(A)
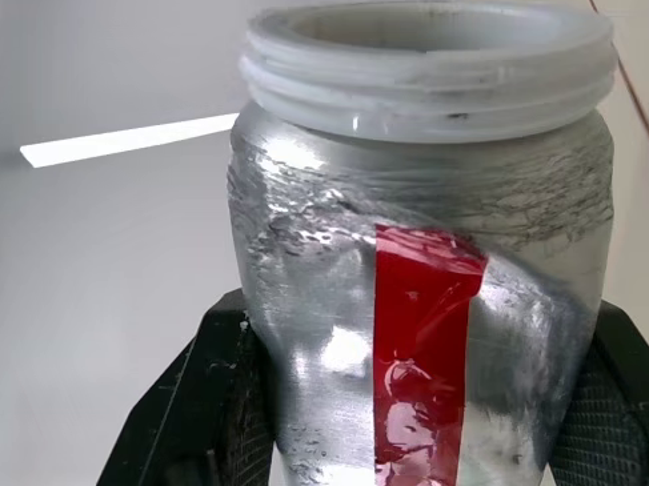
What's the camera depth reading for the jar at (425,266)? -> 5.5 centimeters.
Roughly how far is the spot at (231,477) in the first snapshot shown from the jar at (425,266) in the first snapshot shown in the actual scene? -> 3.4 centimeters.
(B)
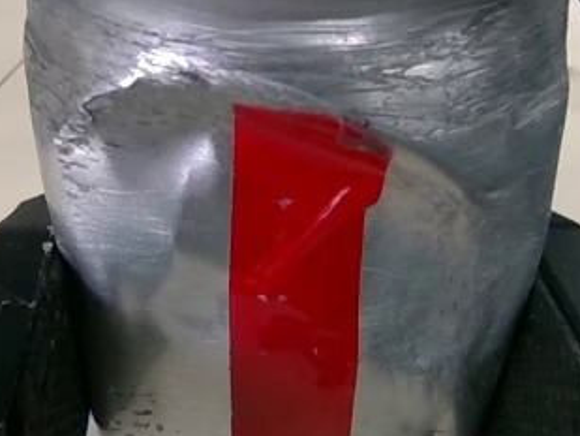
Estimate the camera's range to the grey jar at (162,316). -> 6.7 centimeters.
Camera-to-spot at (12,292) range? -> 6.7 centimeters.
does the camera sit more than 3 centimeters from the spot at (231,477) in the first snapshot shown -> Yes.
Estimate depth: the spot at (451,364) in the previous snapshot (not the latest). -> 5.9 centimeters.
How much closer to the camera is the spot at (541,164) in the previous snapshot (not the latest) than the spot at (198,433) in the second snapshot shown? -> 2.0 centimeters.
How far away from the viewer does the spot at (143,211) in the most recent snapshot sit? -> 6.3 centimeters.
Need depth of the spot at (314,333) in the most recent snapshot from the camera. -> 6.6 centimeters.
